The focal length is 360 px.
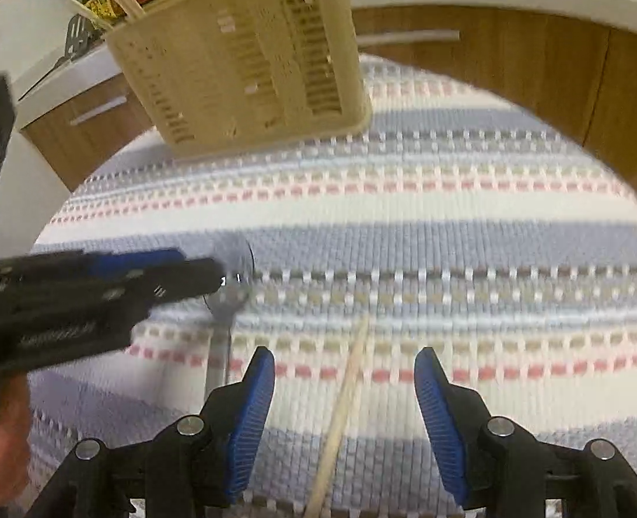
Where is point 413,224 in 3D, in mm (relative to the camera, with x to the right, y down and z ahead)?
(58, -21, 213)

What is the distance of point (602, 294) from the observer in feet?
0.511

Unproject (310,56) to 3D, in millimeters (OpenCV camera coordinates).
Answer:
(-8, -142, 224)

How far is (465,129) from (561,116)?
328 mm

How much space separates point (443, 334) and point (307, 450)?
88 mm

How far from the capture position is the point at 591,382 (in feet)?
0.437

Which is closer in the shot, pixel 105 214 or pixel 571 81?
pixel 105 214

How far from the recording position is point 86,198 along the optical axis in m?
0.339

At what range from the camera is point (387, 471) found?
0.458ft

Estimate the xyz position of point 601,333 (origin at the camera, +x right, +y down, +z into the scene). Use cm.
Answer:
(15.0, 3.9, 14.5)

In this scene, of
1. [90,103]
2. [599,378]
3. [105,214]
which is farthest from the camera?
[90,103]

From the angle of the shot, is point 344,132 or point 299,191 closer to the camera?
point 299,191

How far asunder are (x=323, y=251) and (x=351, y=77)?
0.432 feet

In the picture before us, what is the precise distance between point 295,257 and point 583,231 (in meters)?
0.185

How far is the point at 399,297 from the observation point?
188mm

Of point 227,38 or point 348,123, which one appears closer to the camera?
point 227,38

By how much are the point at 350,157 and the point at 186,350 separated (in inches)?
6.98

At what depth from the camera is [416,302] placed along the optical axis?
7.25 inches

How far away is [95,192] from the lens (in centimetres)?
33.8

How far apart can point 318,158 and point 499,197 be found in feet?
0.443

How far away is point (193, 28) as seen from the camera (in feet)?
0.662

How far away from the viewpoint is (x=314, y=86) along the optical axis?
0.245m

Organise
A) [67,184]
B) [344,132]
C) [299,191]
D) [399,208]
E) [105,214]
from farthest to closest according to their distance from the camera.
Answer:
1. [67,184]
2. [105,214]
3. [344,132]
4. [299,191]
5. [399,208]
